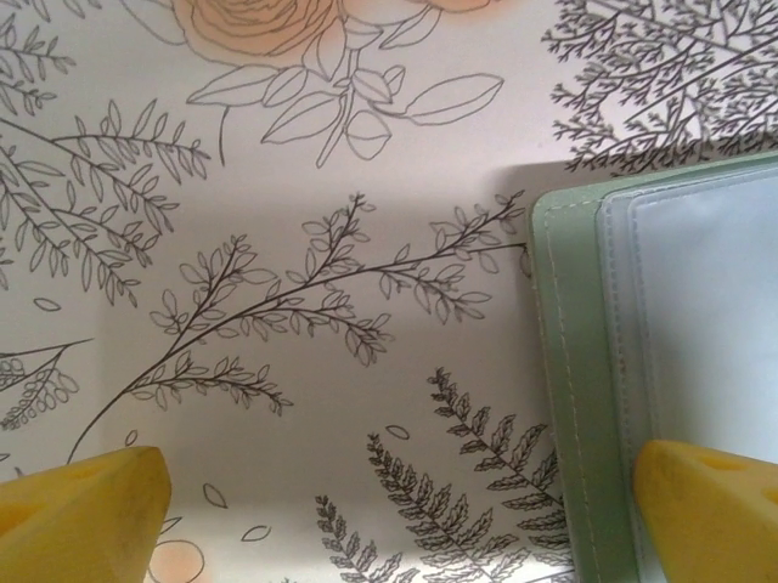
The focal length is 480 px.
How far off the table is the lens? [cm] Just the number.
9.9

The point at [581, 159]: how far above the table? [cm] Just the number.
0.0

